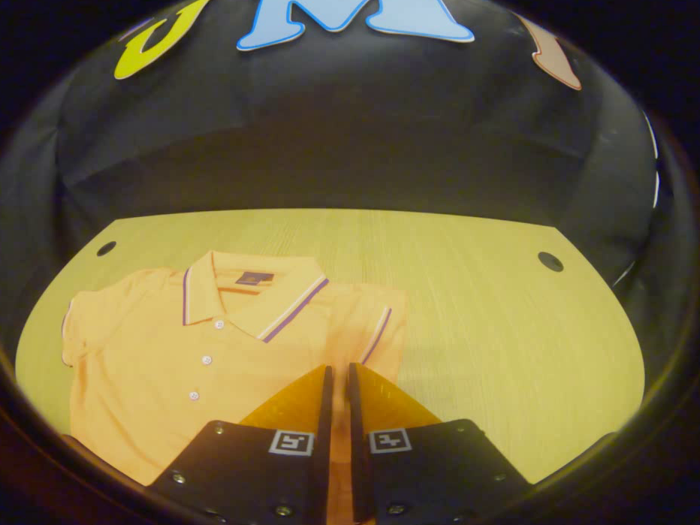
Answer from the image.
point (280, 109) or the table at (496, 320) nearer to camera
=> table at (496, 320)
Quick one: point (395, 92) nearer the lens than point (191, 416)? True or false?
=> false
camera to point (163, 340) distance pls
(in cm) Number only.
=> 16.8
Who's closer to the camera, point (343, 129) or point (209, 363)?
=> point (209, 363)
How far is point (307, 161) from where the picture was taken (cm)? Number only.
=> 33.5
